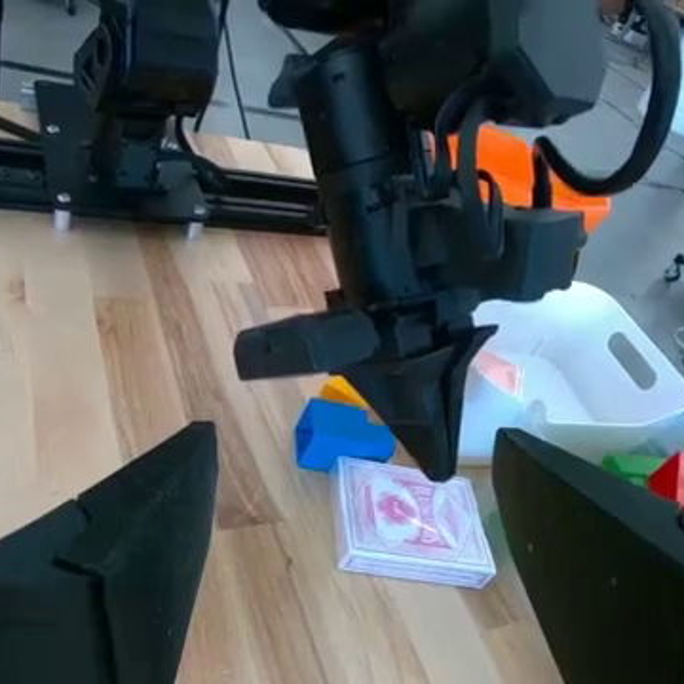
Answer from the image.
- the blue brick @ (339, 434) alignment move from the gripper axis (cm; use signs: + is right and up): 1.3, -12.7
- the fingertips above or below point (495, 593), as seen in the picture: above
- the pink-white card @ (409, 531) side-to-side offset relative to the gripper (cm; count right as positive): 5.2
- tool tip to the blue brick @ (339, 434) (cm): 26.8
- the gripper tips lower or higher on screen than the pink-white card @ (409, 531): higher
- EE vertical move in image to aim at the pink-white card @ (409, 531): down
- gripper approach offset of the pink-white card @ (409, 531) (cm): 19.8
